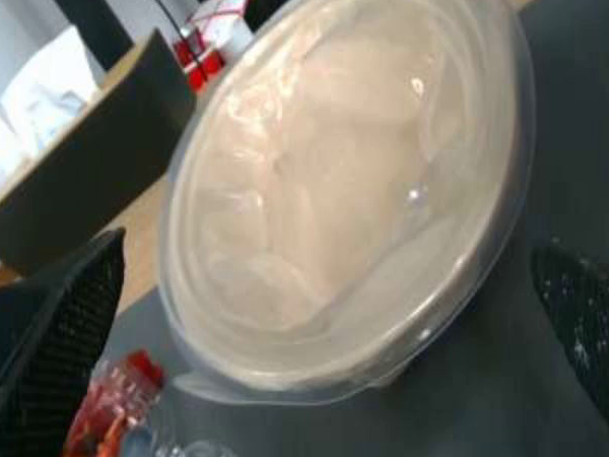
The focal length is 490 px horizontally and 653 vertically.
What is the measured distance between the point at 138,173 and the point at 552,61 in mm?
377

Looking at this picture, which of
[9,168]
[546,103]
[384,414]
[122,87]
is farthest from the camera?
[9,168]

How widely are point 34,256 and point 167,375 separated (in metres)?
0.321

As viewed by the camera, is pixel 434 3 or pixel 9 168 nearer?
pixel 434 3

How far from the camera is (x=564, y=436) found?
0.161 meters

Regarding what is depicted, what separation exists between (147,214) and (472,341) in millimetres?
345

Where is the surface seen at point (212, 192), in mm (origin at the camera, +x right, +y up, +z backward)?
(-49, 14, -259)

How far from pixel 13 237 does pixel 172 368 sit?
12.63 inches

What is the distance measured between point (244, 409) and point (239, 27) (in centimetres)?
79.5

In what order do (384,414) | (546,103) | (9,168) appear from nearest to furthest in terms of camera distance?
1. (384,414)
2. (546,103)
3. (9,168)

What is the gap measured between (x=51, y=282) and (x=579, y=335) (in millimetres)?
109

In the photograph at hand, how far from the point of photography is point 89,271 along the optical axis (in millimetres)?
102

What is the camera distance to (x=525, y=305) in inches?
7.58

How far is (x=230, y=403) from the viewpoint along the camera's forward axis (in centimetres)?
25.1

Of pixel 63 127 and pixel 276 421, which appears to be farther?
pixel 63 127

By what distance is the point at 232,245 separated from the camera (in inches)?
9.59

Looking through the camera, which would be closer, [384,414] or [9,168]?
[384,414]

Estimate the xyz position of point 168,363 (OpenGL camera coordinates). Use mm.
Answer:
(-82, -61, -292)

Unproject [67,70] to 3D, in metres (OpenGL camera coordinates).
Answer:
(-0.241, 0.120, -0.486)

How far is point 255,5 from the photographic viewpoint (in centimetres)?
101.8

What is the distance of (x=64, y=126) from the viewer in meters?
0.501

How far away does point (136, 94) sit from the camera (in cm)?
45.4

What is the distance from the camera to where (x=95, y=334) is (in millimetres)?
105
